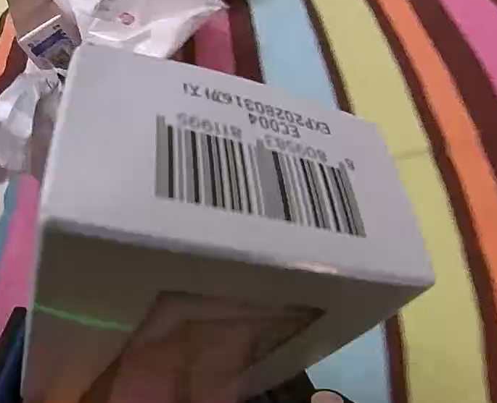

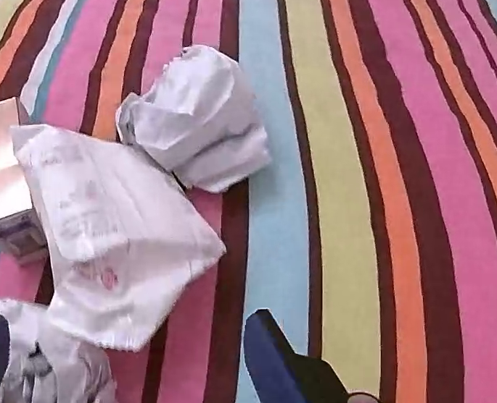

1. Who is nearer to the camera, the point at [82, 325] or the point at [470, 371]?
the point at [82, 325]
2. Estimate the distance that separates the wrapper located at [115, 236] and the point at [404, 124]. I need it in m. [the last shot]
0.206 m
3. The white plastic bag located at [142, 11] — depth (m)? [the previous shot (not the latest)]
0.183 m
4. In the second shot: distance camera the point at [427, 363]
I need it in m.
0.199 m
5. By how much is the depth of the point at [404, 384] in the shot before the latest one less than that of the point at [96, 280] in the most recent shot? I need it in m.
0.021 m
